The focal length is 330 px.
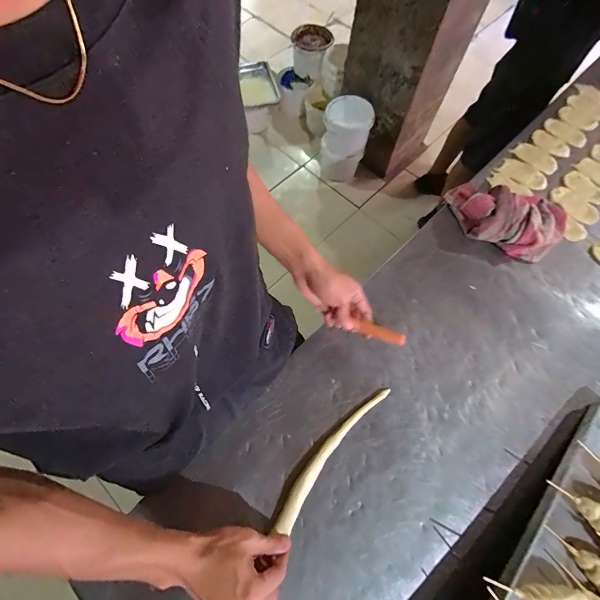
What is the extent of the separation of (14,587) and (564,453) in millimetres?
1630

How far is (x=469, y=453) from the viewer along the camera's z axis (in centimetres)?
49.7

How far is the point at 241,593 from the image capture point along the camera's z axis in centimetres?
34.8

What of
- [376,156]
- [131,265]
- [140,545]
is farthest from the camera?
[376,156]

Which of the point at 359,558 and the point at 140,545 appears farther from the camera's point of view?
the point at 359,558

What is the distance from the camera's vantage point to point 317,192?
1.826 m

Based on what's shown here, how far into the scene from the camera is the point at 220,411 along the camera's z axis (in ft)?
1.281

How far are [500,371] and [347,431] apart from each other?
0.280 meters

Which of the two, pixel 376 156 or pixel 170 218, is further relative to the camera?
pixel 376 156

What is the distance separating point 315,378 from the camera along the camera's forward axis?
0.528m

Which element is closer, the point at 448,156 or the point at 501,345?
the point at 501,345

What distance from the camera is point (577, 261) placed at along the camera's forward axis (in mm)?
641

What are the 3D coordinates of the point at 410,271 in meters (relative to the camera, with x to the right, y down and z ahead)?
(0.206, -0.054, 0.620)

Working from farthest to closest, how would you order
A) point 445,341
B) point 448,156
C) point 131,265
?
1. point 448,156
2. point 445,341
3. point 131,265

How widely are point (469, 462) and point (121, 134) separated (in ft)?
1.875

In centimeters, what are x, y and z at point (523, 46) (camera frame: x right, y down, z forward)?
(78.3, -89.0, 116.5)

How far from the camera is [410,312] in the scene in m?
0.591

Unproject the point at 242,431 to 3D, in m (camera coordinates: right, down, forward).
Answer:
(-0.086, 0.196, 0.495)

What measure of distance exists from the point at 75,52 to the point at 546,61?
147.6cm

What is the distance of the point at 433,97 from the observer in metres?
1.605

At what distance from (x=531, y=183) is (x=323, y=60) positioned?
5.269 feet

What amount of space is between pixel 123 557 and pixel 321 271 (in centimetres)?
37.7

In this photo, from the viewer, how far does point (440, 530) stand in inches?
17.78
